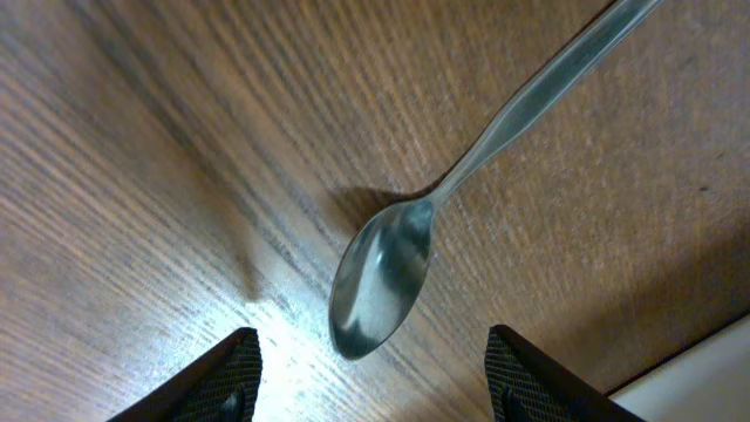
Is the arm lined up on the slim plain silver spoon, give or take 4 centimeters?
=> yes
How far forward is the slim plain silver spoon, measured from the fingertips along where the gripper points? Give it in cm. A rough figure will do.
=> 1 centimeter
